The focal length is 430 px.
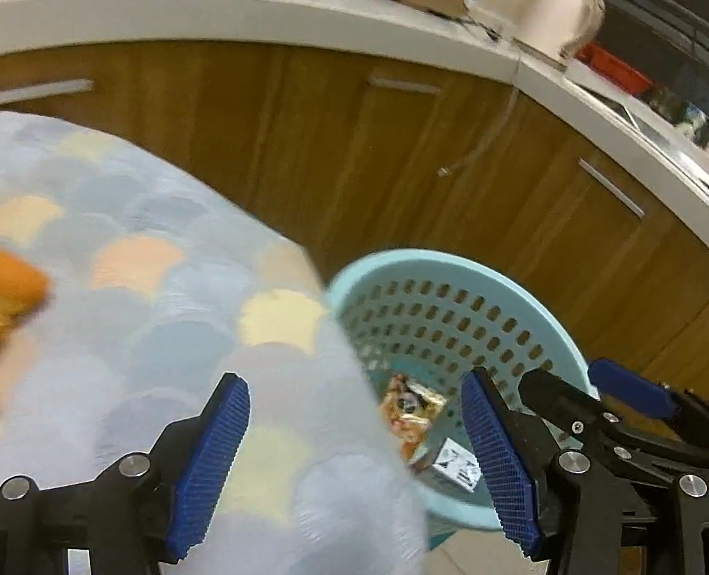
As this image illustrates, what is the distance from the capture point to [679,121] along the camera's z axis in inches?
34.60

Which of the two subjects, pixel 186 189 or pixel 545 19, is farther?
pixel 545 19

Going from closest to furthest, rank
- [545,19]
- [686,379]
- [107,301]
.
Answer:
[107,301]
[686,379]
[545,19]

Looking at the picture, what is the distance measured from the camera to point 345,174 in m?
0.659

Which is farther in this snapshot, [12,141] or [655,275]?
[655,275]

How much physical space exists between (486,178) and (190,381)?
0.733m

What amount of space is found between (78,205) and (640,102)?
4.264 feet

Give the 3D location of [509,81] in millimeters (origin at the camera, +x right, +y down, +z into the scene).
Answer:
(280, -368, 679)

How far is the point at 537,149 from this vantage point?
0.695 metres

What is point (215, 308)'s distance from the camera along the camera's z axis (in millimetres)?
229

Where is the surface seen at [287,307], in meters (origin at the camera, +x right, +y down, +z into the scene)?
(-0.039, 0.012, 0.249)

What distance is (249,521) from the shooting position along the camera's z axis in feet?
0.524

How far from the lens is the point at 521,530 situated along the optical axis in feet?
0.233

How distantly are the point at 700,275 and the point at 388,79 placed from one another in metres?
0.562

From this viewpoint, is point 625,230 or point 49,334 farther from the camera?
point 625,230

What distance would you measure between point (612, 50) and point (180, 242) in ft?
4.320

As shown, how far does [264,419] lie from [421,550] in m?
0.099

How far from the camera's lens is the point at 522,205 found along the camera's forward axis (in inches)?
29.56

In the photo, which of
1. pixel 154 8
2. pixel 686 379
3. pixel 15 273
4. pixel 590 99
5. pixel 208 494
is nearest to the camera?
pixel 208 494

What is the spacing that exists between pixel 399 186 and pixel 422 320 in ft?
1.203

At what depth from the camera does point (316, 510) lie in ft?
0.571

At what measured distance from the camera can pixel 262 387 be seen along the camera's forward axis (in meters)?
0.207

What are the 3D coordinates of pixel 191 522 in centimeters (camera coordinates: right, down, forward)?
(-3.2, 4.7, 7.3)
